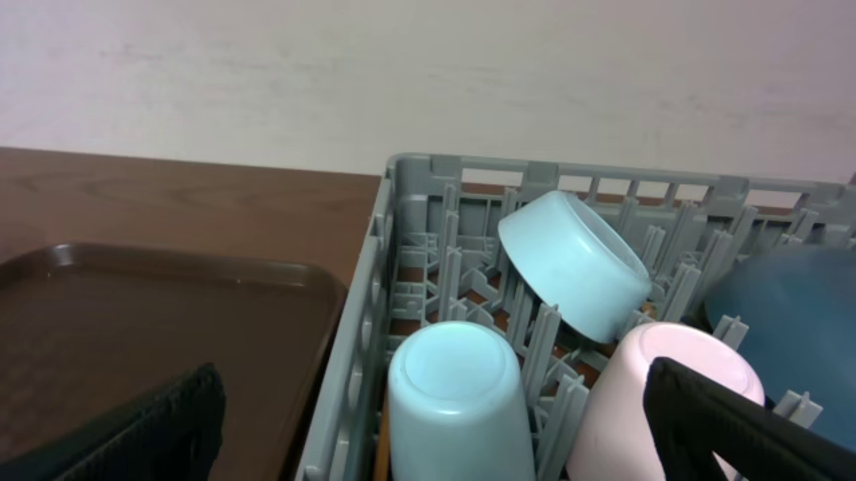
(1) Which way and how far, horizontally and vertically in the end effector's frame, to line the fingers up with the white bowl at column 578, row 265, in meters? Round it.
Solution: right: 0.10 and down: 0.06
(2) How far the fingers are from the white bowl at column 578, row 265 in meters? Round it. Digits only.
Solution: 0.20
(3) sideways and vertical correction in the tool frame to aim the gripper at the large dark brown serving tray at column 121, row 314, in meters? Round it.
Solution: left: 0.24 and down: 0.13
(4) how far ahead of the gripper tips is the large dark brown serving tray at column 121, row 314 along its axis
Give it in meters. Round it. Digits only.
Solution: 0.21
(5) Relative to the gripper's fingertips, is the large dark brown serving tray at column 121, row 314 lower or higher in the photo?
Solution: higher
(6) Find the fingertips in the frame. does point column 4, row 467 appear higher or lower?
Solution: lower
